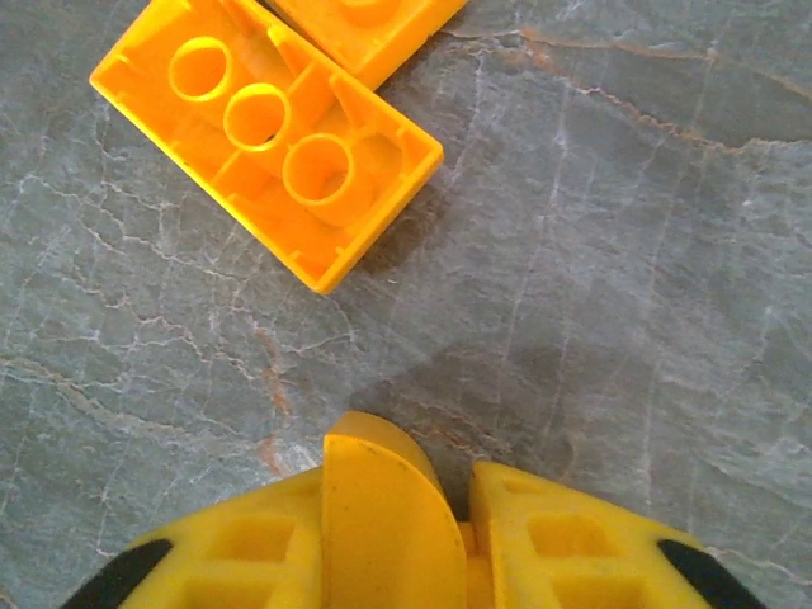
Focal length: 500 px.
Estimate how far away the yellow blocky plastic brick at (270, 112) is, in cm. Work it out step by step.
True size ≈ 3.1 cm
Edge pixels: (204, 190), (321, 53)
Size in pixels = √((321 − 204)² + (190 − 53)²) = 180 px
Depth = focal length × true size / size in pixels = 500 × 3.1 / 180 = 8.6 cm
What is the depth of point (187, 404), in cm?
10.7
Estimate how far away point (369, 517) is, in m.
0.069
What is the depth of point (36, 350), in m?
0.115
